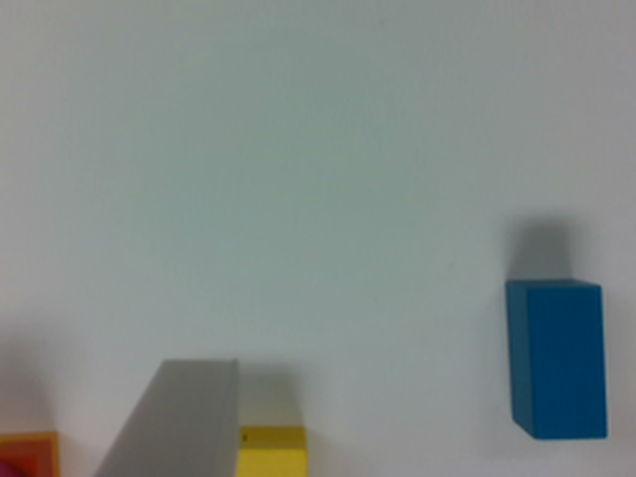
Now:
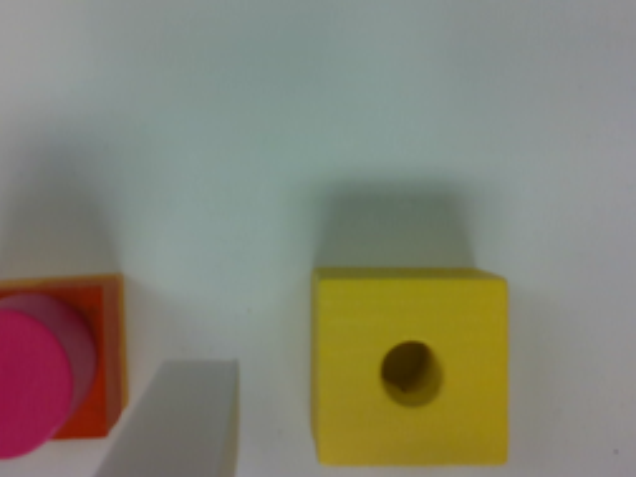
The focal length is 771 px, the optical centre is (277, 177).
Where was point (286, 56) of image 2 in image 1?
[172, 278]
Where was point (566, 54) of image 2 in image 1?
[367, 276]
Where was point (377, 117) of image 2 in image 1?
[236, 320]
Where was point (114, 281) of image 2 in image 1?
[48, 443]
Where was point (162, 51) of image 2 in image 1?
[86, 275]
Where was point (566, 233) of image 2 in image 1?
[367, 403]
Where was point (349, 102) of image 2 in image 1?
[216, 309]
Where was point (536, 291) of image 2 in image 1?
[346, 444]
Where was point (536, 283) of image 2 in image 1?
[346, 438]
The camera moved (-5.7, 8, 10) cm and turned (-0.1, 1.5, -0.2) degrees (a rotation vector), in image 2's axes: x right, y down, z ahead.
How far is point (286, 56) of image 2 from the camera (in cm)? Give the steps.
Match in image 1: (172, 278)
Lens distortion: small
With the camera's turn undone = (172, 278) rotated by (0.1, -1.5, 0.2) degrees = (151, 277)
Parallax in y = 277 - 56 = 221 px
Pixels from centre = 277 - 177 = 100 px
Depth = (focal length · move down - pixels from centre · move ahead) / parallax = (771 · 8 - 100 · 10) / 221 = (6168 - 1000) / 221 = 5168 / 221 = 23.4 cm
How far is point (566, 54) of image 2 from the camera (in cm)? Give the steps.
Match in image 1: (367, 276)
Lens distortion: small
With the camera's turn undone = (367, 276) rotated by (0.1, -1.5, 0.2) degrees = (346, 275)
Parallax in y = 275 - 54 = 221 px
Pixels from centre = 275 - 177 = 98 px
Depth = (focal length · move down - pixels from centre · move ahead) / parallax = (771 · 8 - 98 · 10) / 221 = (6168 - 980) / 221 = 5188 / 221 = 23.5 cm
